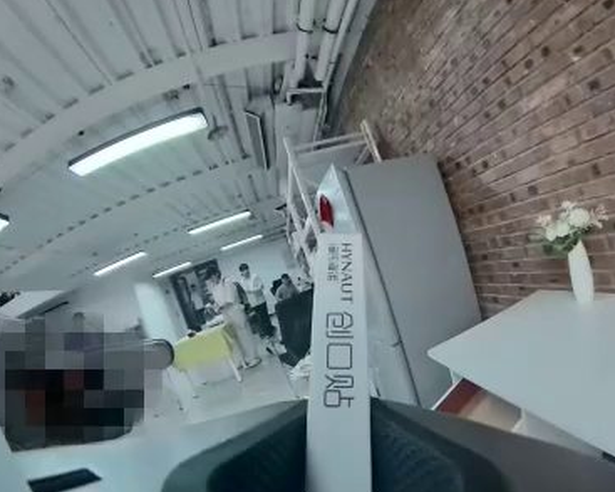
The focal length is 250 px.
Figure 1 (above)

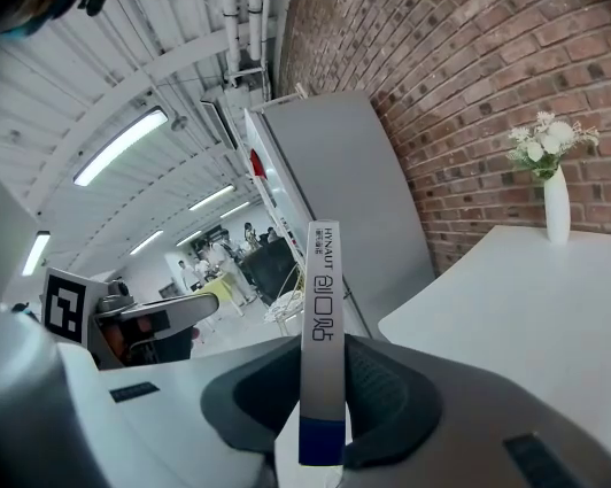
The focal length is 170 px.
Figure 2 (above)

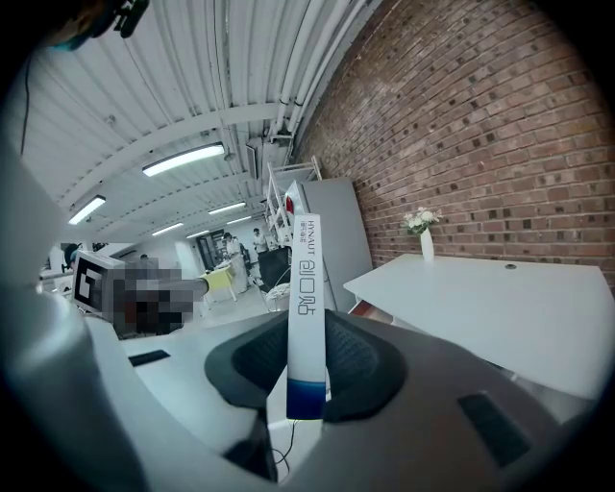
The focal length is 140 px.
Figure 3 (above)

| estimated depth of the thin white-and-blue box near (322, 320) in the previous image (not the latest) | 3.5 inches. |
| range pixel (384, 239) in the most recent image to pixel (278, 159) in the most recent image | 95.4 inches. |
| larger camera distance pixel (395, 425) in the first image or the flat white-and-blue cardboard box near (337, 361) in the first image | The flat white-and-blue cardboard box near (337, 361) in the first image. |
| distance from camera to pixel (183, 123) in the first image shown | 75.3 inches. |
